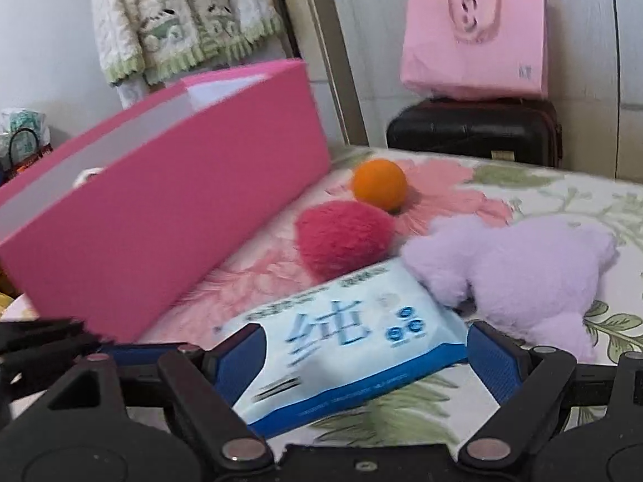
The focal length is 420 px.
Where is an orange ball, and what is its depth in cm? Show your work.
Location: (379, 182)
Edges: (353, 172), (407, 193)
Span in pixels = √((407 − 353)² + (193 − 172)²) = 58 px
Actual span ≈ 4.3 cm
Depth = focal length × actual span / span in pixels = 420 × 4.3 / 58 = 31.1 cm
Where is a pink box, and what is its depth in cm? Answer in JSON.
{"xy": [203, 162], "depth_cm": 27.0}
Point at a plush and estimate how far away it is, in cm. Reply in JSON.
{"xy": [530, 274], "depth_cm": 17.7}
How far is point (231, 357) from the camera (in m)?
0.11
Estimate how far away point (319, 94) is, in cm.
133.5
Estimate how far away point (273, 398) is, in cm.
17.0
